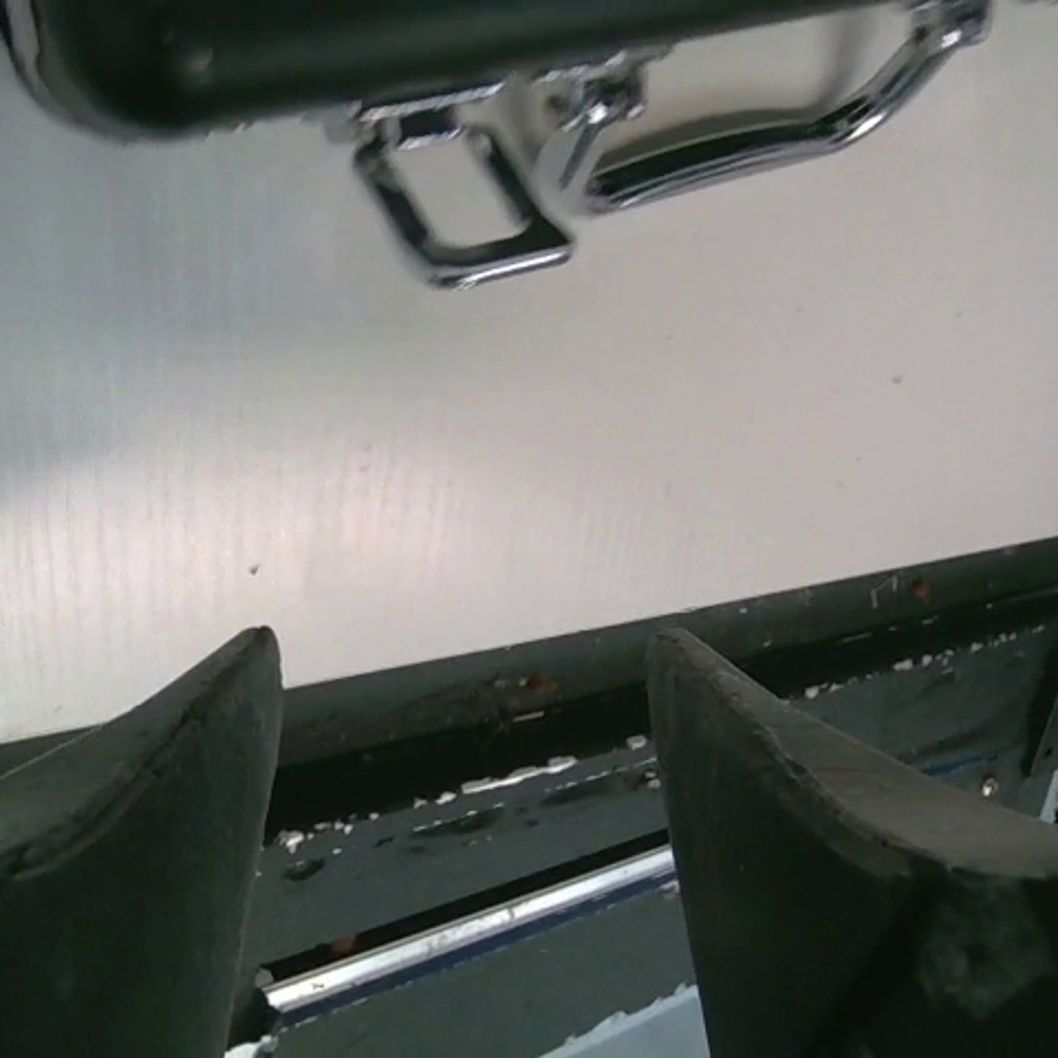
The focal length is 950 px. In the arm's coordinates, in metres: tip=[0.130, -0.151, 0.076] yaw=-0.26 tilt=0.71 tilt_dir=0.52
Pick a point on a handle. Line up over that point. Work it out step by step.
Handle: at (642, 175)
Where the gripper would land: (292, 500)
Offset right in the picture ≈ 0.090 m
Offset up in the picture ≈ 0.064 m
Picture right, in the arm's axes = (cos(yaw), sin(yaw)) = (cos(-0.26), sin(-0.26)) = (0.966, -0.257)
Picture up, in the arm's axes = (-sin(yaw), cos(yaw)) = (0.257, 0.966)
Move = offset right × picture right + offset up × picture up = 0.090 × (0.966, -0.257) + 0.064 × (0.257, 0.966) = (0.103, 0.039) m
Goal = tip + move = (0.130, -0.151) + (0.103, 0.039) = (0.233, -0.112) m
Distance to move = √(0.103² + 0.039²) = 0.110 m
Lined up before the move (within 0.02 m)? 0.110 ≥ 0.02, so no
